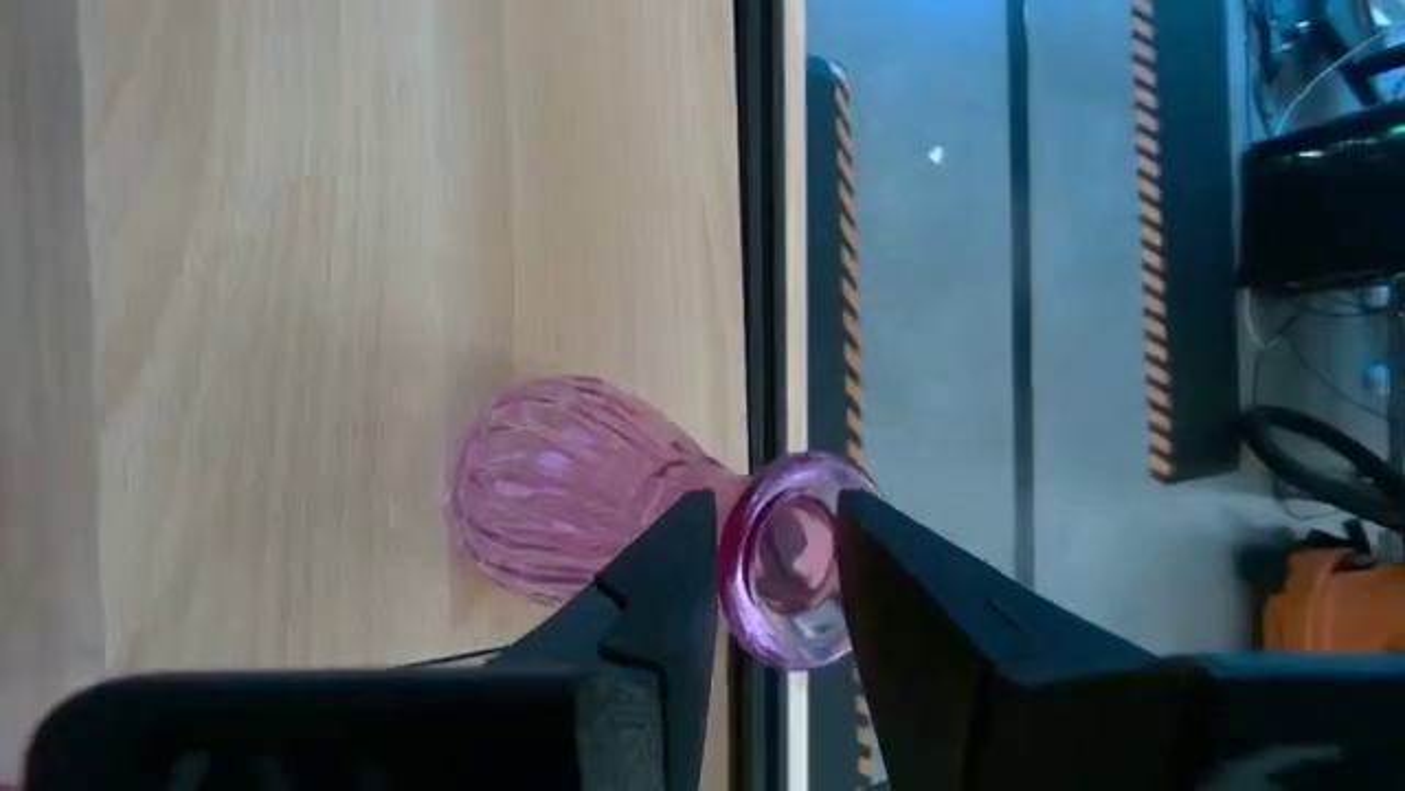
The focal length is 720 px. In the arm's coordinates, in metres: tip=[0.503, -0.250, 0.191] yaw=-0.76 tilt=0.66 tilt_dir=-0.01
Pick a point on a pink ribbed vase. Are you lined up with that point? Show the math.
Pink ribbed vase: pixel (578, 462)
Spot straight below the gripper: (782, 514)
Error right in the picture ≈ 0.009 m (as if seen from straight overhead; perspective puts the point's pixel left of the landing spot)
Error up in the picture ≈ 0.005 m
Picture right, in the arm's axes = (cos(yaw), sin(yaw)) = (cos(-0.76), sin(-0.76)) = (0.725, -0.689)
Picture up, in the arm's axes = (-sin(yaw), cos(yaw)) = (0.689, 0.725)
Move = error right · picture right + error up · picture up = 0.009 · (0.725, -0.689) + 0.005 · (0.689, 0.725) = (0.010, -0.003) m
Goal = tip + move = (0.503, -0.250) + (0.010, -0.003) = (0.513, -0.253) m
Distance to move = √(0.010² + (-0.003)²) = 0.010 m
Lined up (within 0.02 m)? 0.010 < 0.02, so yes
